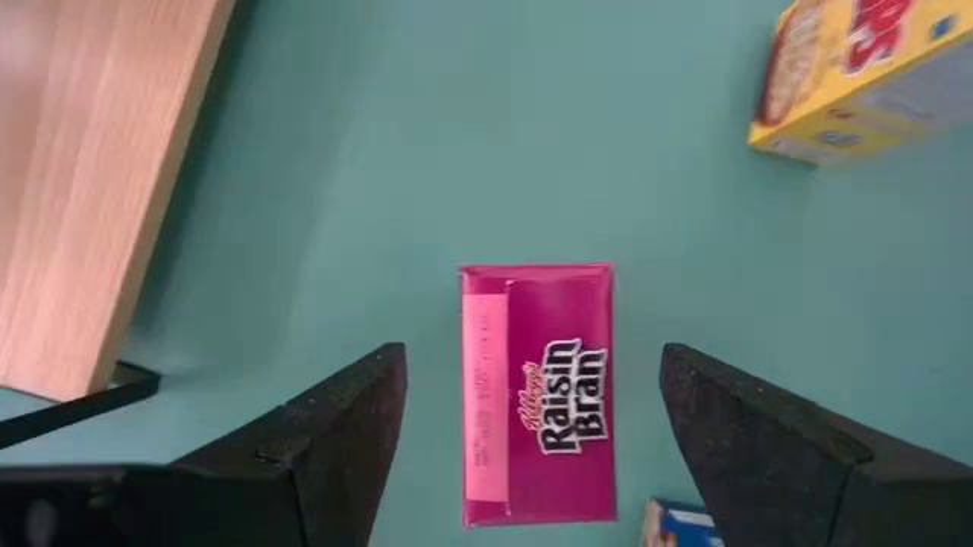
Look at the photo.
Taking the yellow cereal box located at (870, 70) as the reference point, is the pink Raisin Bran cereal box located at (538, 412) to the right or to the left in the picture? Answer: left
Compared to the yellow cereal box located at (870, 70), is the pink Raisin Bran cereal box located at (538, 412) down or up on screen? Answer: down
